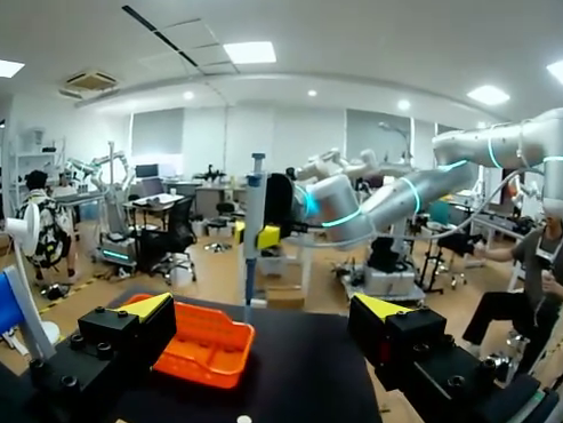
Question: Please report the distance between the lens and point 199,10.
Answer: ~154.9cm

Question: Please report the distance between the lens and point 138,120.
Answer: ~483.4cm

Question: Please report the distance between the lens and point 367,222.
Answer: ~53.7cm

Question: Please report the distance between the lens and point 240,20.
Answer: ~179.8cm

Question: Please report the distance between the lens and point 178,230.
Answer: ~222.6cm

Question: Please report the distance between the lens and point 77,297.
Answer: ~149.3cm

